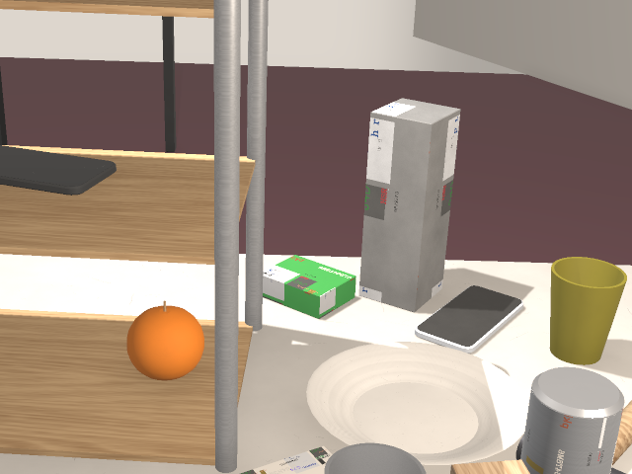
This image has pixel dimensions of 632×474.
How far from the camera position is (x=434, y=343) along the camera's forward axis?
3.264 feet

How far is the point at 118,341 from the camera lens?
95.9 cm

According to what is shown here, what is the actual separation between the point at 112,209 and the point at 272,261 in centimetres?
39.5

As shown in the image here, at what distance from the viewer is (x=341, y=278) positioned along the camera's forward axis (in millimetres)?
1062

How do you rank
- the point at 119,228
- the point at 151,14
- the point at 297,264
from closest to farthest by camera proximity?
1. the point at 151,14
2. the point at 119,228
3. the point at 297,264

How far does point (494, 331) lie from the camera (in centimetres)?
101.5

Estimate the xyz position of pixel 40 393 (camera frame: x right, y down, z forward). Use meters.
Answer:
(-0.253, 0.144, 0.866)

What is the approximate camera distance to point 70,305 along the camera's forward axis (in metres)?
1.038

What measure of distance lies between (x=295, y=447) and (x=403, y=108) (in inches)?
15.62

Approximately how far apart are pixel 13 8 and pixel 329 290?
0.498 m

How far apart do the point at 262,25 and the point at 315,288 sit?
0.304 metres

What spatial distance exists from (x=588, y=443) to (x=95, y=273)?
2.107 ft

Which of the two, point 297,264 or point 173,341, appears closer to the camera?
point 173,341

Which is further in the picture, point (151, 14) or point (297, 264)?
point (297, 264)

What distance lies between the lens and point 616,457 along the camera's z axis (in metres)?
0.799

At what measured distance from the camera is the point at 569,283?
929 millimetres

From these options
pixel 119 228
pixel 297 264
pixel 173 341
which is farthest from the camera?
pixel 297 264

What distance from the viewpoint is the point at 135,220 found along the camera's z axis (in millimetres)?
773

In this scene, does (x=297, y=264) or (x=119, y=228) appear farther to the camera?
(x=297, y=264)

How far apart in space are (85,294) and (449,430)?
1.482 feet

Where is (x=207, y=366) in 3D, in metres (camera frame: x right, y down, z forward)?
(-0.106, 0.127, 0.921)

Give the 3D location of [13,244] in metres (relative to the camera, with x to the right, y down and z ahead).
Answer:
(-0.232, 0.006, 0.720)

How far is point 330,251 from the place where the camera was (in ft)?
9.827
